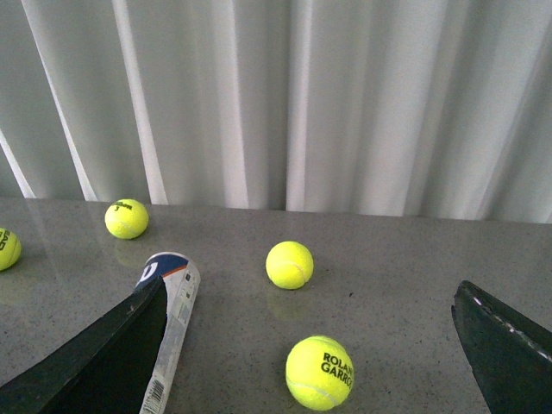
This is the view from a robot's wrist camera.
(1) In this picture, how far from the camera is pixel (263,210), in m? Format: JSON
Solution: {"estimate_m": 0.716}
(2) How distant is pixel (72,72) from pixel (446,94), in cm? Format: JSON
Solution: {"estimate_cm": 64.7}
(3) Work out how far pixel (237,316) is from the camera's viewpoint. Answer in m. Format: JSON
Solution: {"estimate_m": 0.455}
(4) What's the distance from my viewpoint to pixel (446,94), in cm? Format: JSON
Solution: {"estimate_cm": 59.4}
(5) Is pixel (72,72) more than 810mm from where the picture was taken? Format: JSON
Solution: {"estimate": false}
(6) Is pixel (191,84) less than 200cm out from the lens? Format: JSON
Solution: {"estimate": true}
